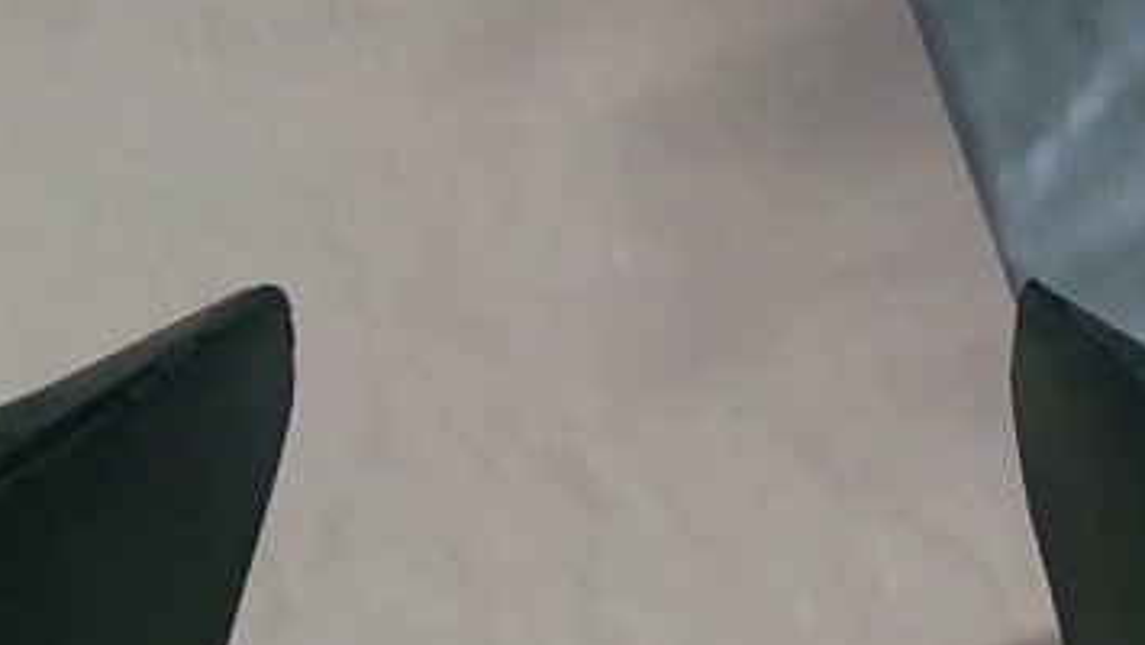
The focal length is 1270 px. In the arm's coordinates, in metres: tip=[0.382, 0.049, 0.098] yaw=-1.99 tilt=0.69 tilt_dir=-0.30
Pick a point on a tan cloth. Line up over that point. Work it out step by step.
Tan cloth: pixel (440, 208)
Spot straight below the gripper: (713, 176)
Gap right in the image ≈ -0.052 m
Gap up in the image ≈ -0.007 m
Image right, in the arm's axes = (cos(yaw), sin(yaw)) = (cos(-1.99), sin(-1.99)) = (-0.407, -0.913)
Image up, in the arm's axes = (-sin(yaw), cos(yaw)) = (0.913, -0.407)
Move = gap right × image right + gap up × image up = -0.052 × (-0.407, -0.913) + (-0.007) × (0.913, -0.407) = (0.015, 0.050) m
New position = tip + move = (0.382, 0.049) + (0.015, 0.050) = (0.397, 0.099) m
Length of the move = √(0.015² + 0.050²) = 0.052 m
Already lined up (within 0.02 m)? 0.052 ≥ 0.02, so no
